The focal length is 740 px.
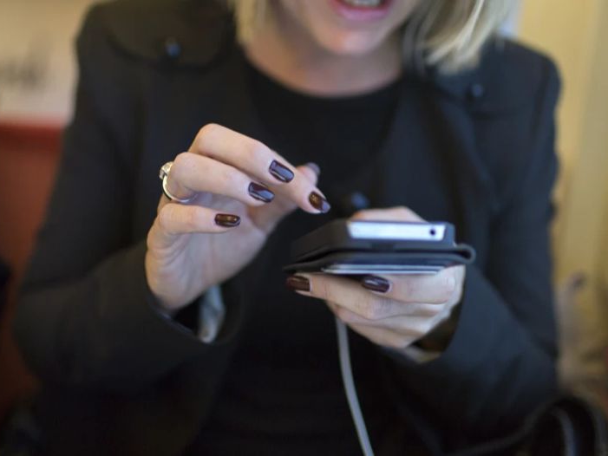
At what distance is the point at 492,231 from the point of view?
71cm

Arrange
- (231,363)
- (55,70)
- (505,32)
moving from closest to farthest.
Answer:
(231,363) → (505,32) → (55,70)

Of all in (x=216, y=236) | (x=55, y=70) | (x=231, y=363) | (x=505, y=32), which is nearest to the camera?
(x=216, y=236)

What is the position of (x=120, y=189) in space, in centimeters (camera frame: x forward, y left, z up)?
(67, 17, 4)

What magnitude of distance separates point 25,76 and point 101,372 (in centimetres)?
67

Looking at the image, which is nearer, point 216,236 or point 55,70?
point 216,236

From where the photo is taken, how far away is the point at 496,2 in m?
0.67

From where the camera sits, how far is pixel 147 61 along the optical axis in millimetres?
683

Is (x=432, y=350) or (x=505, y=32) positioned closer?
(x=432, y=350)

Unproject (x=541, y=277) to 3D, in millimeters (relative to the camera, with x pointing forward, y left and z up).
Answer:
(715, -229, -48)

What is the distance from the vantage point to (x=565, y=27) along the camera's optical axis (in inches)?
40.9

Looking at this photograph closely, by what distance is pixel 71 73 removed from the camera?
3.66 ft

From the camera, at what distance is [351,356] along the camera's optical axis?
2.14 ft

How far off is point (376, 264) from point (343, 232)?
3cm

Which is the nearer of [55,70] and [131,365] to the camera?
[131,365]

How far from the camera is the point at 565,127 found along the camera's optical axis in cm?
104

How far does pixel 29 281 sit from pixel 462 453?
0.41 metres

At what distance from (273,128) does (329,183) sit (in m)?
0.07

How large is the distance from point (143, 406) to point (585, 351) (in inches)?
22.4

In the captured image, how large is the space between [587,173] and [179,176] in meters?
0.71

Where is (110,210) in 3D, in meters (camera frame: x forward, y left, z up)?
(0.67, 0.18, 0.02)

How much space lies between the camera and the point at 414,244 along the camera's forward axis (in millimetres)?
394

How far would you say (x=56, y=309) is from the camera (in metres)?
0.63
